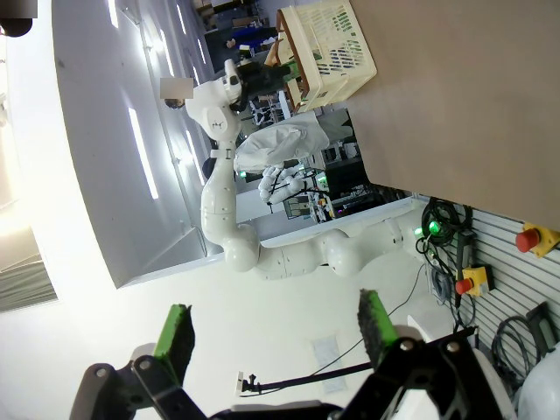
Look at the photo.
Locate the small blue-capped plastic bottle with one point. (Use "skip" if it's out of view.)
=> skip
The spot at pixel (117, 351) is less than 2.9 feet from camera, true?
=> no
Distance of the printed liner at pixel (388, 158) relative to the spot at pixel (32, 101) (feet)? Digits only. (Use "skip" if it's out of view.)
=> skip
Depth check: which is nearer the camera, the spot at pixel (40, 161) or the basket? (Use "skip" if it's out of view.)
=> basket
